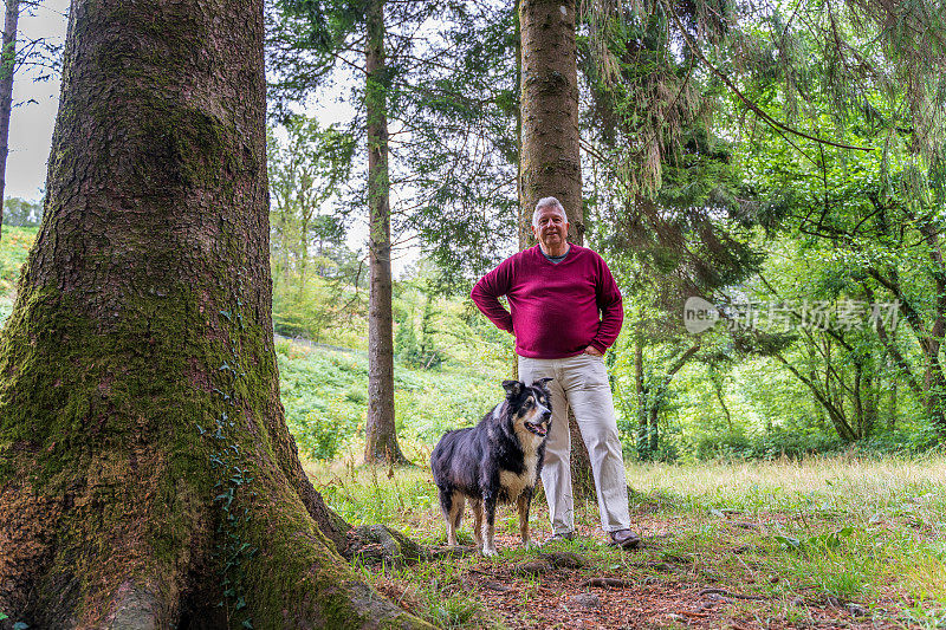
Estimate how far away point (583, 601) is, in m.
2.591
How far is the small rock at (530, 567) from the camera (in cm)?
304.3
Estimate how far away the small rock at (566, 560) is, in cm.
316.6
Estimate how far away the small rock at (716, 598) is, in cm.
261.7
